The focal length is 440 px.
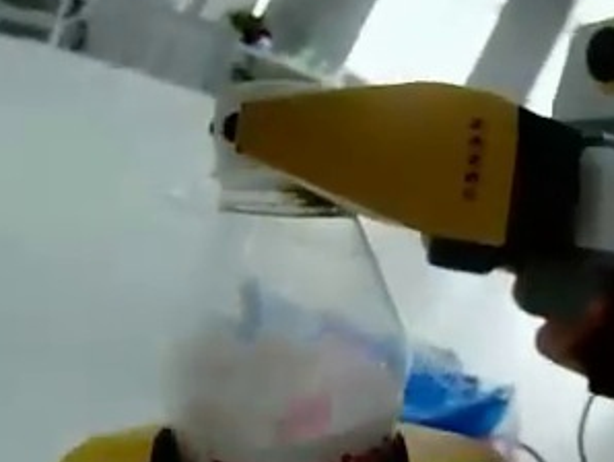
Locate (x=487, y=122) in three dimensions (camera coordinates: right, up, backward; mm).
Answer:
(30, 18, -66)

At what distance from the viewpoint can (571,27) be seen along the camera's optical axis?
2331 mm

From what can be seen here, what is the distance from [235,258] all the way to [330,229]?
1.9 cm

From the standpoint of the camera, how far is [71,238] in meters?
0.305

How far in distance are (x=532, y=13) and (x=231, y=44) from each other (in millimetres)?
2523

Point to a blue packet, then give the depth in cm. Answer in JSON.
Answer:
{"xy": [448, 386], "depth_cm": 30.7}

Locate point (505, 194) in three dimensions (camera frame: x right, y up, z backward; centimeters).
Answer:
(3.3, 0.6, -6.6)

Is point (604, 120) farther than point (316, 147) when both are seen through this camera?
Yes

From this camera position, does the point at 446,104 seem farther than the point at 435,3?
No

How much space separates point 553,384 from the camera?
19.19 inches

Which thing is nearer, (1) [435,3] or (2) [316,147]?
(2) [316,147]

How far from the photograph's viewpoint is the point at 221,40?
123.6 centimetres

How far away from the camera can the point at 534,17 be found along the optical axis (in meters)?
2.585

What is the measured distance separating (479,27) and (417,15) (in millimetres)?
784

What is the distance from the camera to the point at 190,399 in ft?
0.282

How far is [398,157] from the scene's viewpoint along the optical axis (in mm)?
68

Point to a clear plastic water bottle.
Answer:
[281,394]

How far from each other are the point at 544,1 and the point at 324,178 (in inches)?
134.42

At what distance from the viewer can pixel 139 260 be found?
325 millimetres
